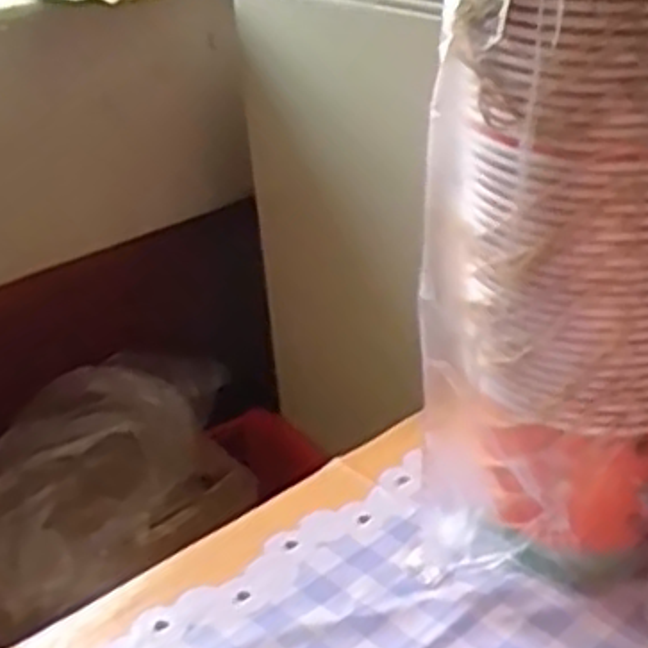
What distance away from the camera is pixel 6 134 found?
1107mm

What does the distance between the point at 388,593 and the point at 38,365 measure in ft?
1.755

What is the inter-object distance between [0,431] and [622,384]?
0.692 metres

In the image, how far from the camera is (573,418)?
2.041 ft

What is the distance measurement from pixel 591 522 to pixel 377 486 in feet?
0.668

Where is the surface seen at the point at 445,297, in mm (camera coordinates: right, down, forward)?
(77, -17, 659)

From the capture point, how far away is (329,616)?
68.6 centimetres

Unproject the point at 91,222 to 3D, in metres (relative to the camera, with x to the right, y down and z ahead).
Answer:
(-0.280, -0.123, 1.276)

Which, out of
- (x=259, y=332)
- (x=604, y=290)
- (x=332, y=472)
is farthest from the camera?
(x=259, y=332)

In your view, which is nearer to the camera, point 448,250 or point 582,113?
point 582,113

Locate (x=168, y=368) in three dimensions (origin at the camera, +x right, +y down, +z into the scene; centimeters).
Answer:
(-17.4, 5.0, 118.6)

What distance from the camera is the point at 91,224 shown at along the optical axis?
1278 millimetres

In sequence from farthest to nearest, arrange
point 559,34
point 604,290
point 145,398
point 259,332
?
point 259,332
point 145,398
point 604,290
point 559,34

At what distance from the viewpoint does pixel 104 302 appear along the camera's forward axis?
113.9cm

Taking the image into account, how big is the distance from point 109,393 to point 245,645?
0.444 m

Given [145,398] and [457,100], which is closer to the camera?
[457,100]

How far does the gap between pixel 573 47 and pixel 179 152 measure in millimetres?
848

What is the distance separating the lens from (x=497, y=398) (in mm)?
640

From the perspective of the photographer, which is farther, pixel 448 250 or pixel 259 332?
pixel 259 332

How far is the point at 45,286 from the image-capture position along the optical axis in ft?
3.665

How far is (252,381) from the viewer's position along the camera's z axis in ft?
4.135

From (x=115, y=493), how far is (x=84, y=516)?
39 millimetres

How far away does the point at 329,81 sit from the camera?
4.056 feet
